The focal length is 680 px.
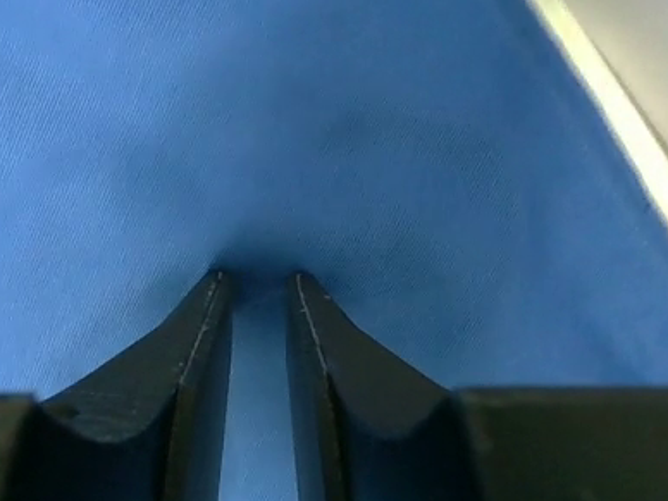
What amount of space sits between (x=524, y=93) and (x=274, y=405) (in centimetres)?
9.5

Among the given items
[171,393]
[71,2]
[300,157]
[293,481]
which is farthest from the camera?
[293,481]

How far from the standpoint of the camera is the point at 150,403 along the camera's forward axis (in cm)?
7.6

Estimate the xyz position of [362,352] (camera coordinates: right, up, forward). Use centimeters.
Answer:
(0.4, -1.4, 9.7)

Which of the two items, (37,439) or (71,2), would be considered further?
(71,2)

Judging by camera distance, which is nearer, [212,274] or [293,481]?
[212,274]

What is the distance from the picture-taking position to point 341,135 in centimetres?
15.3

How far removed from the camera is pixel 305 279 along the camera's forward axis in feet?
0.44

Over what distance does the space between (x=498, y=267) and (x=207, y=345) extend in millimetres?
90

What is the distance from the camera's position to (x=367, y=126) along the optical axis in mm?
154

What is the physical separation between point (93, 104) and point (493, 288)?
10.2 centimetres

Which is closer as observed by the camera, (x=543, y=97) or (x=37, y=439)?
(x=37, y=439)

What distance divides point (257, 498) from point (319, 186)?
8.3 centimetres

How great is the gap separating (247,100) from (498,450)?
0.396ft

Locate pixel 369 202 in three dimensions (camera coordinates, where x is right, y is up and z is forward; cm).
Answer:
(0.8, 1.1, 15.9)

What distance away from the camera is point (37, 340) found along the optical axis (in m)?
0.15

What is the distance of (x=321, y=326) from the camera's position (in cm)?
10.7

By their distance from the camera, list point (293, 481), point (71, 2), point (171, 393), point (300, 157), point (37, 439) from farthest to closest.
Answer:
1. point (293, 481)
2. point (300, 157)
3. point (71, 2)
4. point (171, 393)
5. point (37, 439)

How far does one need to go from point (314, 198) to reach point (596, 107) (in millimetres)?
69

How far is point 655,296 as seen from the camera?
7.00 inches

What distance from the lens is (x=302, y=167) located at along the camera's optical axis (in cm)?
15.3

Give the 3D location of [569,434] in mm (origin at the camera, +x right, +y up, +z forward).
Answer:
(11, -9, 34)

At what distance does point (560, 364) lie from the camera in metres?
0.18
